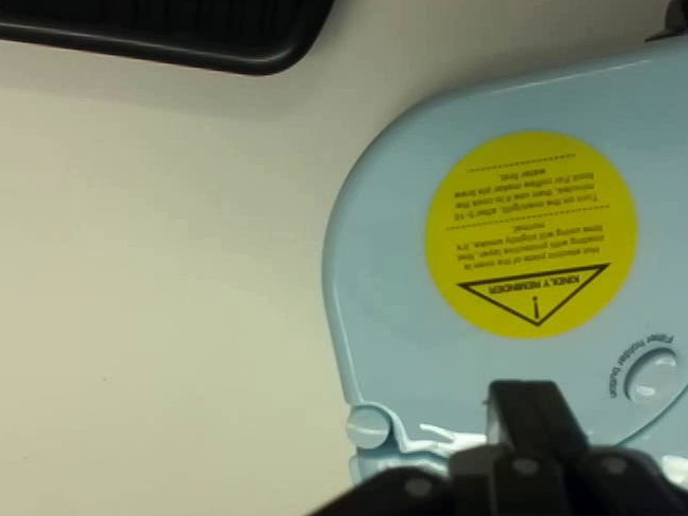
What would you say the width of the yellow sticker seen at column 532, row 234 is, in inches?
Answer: 2.5 inches.
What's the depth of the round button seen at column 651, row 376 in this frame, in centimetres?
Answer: 24.8 centimetres.
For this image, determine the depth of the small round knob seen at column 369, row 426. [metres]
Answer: 0.262 metres.
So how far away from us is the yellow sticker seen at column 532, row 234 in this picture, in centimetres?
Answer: 23.8 centimetres.
